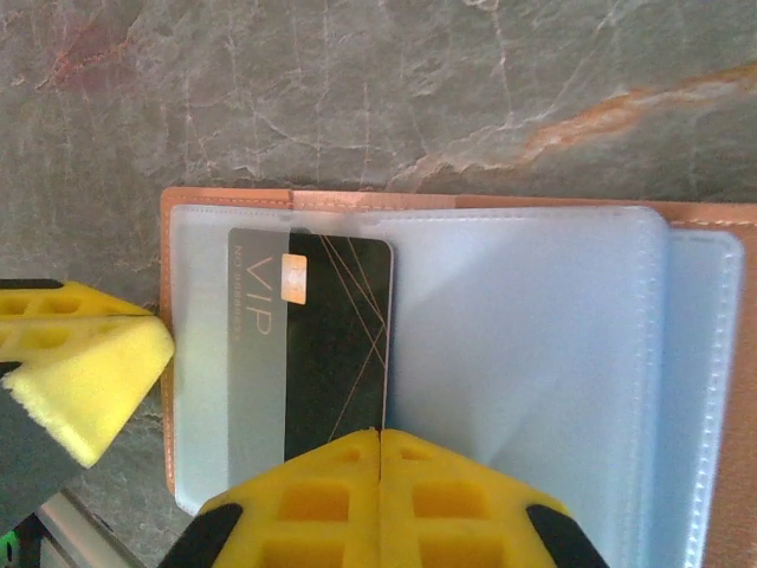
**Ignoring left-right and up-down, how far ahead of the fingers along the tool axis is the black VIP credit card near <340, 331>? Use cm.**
1.7 cm

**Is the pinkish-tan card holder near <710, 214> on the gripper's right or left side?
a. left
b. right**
b

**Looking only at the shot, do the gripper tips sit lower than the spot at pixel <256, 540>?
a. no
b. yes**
a

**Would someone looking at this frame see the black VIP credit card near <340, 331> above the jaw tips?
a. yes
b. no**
a

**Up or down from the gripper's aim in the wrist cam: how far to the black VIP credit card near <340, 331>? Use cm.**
1.8 cm up

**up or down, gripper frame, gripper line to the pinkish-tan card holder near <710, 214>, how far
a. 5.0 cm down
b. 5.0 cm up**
b

